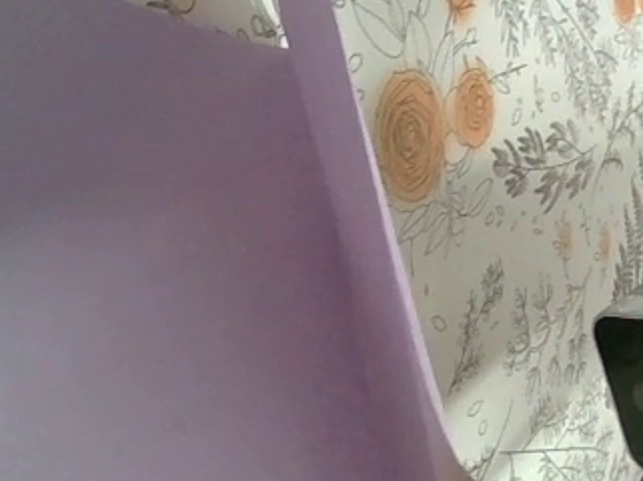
### Find the distance between the point at x=157, y=363 and the camera.
Approximately 15.5 centimetres

### Between the point at x=397, y=93 and the point at x=151, y=273, what's closest to the camera?
The point at x=151, y=273

### What's the range from the camera to the point at x=313, y=17?
Approximately 17.7 centimetres

### How big is the depth gap between the point at x=479, y=359 and the point at x=113, y=173?
Approximately 12.7 centimetres

### In the actual world, the point at x=157, y=363 is how far from the point at x=397, y=93?
Approximately 10.8 centimetres

